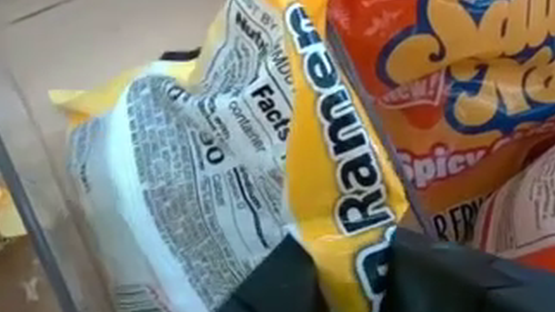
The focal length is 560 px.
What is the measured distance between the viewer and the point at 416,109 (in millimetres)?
148

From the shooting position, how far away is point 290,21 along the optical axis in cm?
9.3

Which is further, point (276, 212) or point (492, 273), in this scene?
point (276, 212)

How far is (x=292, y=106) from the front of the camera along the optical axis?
92 millimetres

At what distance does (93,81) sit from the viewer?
0.190 metres

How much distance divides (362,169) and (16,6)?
5.93 inches

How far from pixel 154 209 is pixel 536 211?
0.084 meters

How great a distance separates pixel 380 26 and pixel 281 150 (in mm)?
51

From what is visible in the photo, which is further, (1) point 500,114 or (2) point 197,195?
(1) point 500,114

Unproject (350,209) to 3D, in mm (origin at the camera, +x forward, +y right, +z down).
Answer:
(87, 11, 8)

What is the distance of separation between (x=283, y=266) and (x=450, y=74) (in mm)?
83

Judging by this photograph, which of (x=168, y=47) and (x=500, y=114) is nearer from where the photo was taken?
(x=500, y=114)

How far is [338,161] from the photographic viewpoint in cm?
8.8

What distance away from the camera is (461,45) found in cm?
13.7

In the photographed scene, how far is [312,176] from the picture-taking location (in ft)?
0.290

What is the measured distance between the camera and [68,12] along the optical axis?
0.190 m

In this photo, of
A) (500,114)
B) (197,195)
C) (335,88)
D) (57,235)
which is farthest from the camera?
(57,235)

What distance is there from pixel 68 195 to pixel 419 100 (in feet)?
0.379

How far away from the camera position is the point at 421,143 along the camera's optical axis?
0.153 meters

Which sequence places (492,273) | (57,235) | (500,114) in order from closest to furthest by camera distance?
(492,273) → (500,114) → (57,235)

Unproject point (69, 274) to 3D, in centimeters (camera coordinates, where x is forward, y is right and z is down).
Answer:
(18.0, -6.7, 3.8)

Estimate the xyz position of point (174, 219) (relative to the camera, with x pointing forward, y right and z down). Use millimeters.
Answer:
(114, -21, 13)

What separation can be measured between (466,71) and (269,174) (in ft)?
0.238
